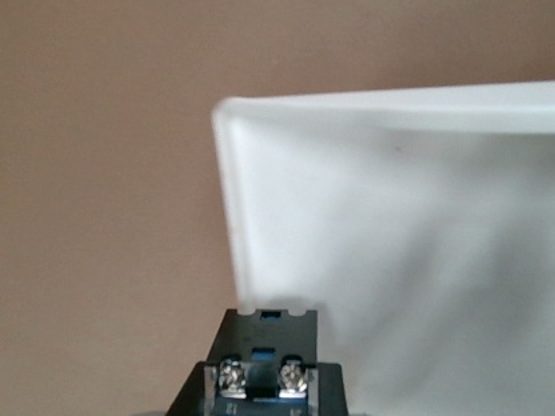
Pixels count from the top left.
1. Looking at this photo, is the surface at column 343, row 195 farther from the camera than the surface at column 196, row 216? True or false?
False.
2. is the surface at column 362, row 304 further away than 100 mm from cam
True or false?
True.
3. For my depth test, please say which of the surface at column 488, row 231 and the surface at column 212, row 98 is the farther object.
The surface at column 212, row 98.
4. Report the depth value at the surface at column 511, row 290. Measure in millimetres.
About 138 mm.
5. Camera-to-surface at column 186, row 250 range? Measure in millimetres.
About 437 mm.
